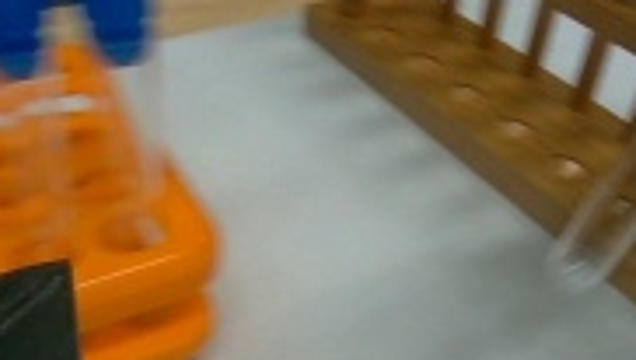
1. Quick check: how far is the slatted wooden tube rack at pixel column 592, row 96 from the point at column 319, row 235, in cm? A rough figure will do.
Roughly 13 centimeters
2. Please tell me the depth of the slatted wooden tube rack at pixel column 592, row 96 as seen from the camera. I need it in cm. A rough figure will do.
Roughly 32 centimeters
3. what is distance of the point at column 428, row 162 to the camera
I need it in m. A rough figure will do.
Roughly 0.31 meters
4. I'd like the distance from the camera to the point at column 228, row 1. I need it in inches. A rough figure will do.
Roughly 18 inches
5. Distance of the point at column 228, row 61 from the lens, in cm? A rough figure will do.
Roughly 37 centimeters
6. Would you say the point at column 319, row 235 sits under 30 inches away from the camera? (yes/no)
Yes
